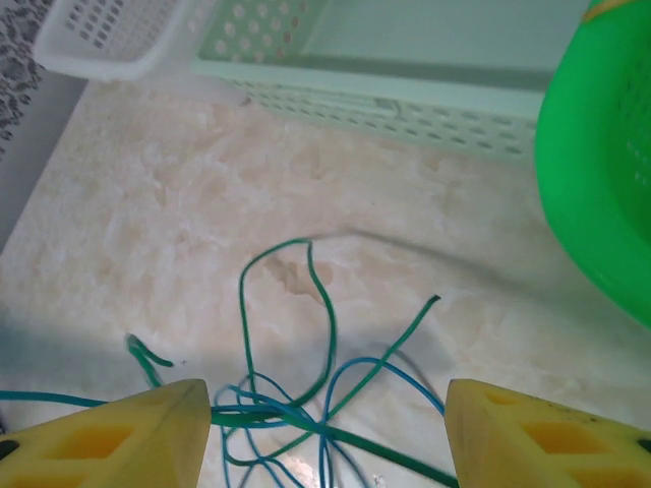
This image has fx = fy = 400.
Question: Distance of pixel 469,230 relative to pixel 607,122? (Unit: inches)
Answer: Around 4.3in.

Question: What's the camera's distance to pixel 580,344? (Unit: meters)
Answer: 0.182m from the camera.

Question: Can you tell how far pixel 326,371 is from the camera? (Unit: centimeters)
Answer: It's roughly 24.6cm from the lens.

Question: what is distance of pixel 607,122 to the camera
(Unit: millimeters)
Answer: About 119mm.

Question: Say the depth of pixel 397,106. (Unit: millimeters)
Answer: It's about 202mm away.

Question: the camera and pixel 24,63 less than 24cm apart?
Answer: No.

